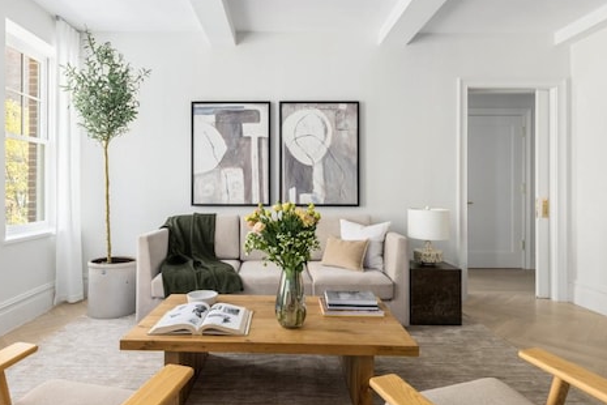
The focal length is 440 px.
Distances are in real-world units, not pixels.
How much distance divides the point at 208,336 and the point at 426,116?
10.6 feet

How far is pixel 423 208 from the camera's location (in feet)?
14.5

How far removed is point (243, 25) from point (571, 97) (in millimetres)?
3289

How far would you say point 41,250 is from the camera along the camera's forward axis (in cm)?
381

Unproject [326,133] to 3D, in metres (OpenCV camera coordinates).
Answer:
(0.22, -0.68, 4.35)

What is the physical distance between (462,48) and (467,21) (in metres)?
0.36

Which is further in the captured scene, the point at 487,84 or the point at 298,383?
the point at 487,84

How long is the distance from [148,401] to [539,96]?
15.3ft

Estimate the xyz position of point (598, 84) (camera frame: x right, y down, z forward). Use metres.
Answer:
(2.67, -1.08, 4.15)

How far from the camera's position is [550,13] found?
3.99m

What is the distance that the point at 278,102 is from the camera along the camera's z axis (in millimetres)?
4345

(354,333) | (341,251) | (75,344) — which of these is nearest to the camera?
(354,333)

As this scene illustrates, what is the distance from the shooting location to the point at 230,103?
4295mm

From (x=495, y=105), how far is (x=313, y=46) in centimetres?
330

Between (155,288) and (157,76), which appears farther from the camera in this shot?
(157,76)

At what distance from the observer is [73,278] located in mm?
4068

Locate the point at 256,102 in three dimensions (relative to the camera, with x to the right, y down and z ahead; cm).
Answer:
(-47, -99, 430)

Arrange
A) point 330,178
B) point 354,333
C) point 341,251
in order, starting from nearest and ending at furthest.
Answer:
1. point 354,333
2. point 341,251
3. point 330,178

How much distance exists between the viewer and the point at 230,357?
9.33 feet

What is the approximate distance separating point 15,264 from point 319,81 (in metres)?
3.16

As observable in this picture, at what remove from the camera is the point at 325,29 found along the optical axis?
4.31 meters

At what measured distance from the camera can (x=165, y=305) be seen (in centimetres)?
262

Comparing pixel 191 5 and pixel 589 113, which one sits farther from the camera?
pixel 589 113
